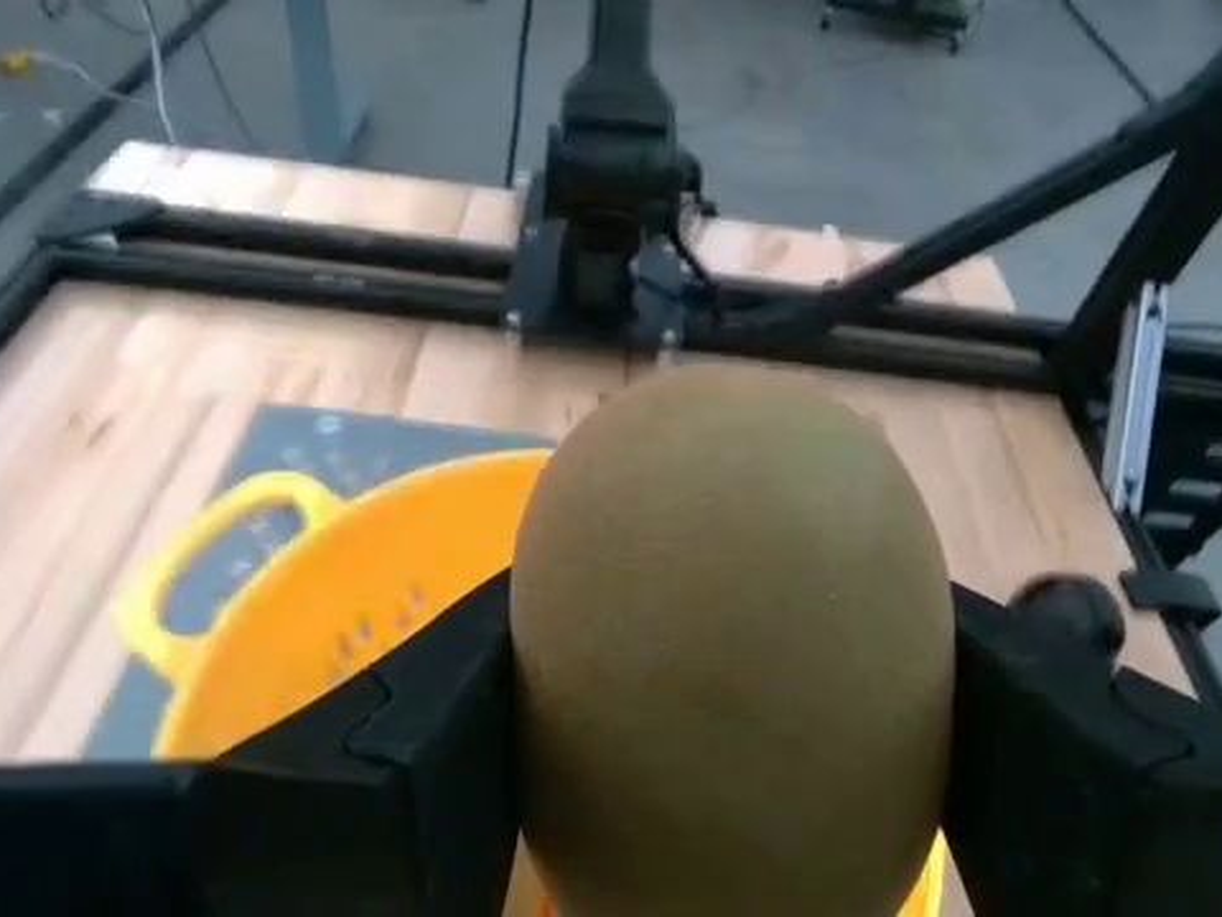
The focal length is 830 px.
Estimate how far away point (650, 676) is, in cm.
7.2
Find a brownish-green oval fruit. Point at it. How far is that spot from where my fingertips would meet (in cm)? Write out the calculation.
Where the fingertips would meet: pixel (722, 610), depth ≈ 11.0 cm
Brownish-green oval fruit: pixel (734, 635), depth ≈ 7.2 cm
Forward = object depth − fingertip depth = 7.2 − 11.0 = -3.8 cm
Right of the fingertips ≈ -0.2 cm
Down from the fingertips ≈ -0.4 cm
Distance = √(forward² + right² + down²) = √((-3.8)² + (-0.2)² + (-0.4)²) = 3.8 cm
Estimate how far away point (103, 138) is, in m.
2.171
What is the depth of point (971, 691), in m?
0.083
